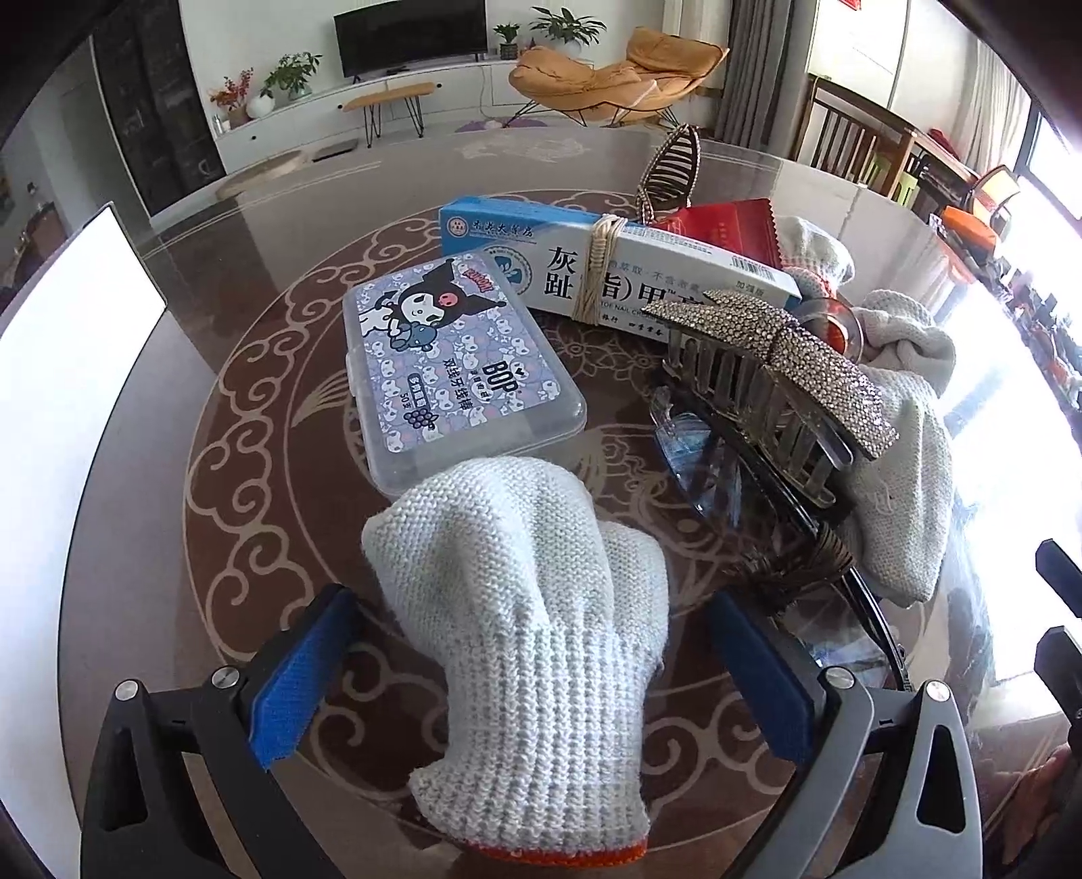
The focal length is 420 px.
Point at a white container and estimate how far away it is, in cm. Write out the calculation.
Pixel: (452, 370)
Endpoints: (355, 398), (542, 333)
Size in the image = √((542 − 355)² + (398 − 333)²) = 198 px
Physical size ≈ 5.8 cm
Distance = focal length × physical size / size in the image = 420 × 5.8 / 198 = 12.3 cm
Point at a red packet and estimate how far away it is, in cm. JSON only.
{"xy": [742, 227], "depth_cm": 14.0}
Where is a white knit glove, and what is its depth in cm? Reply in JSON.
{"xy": [539, 606], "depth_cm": 7.6}
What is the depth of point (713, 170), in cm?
28.6
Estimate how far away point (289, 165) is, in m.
1.724
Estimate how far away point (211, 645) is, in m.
0.104
